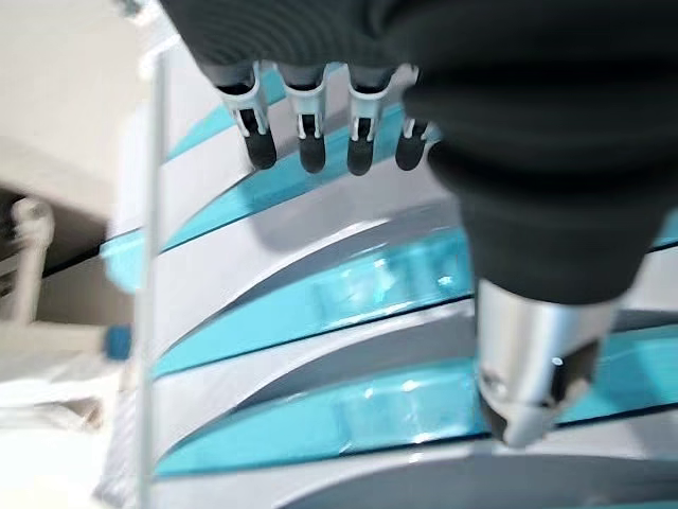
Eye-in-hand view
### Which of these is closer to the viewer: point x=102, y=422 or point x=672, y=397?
point x=672, y=397

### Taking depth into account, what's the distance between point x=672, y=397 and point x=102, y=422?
53.2 inches

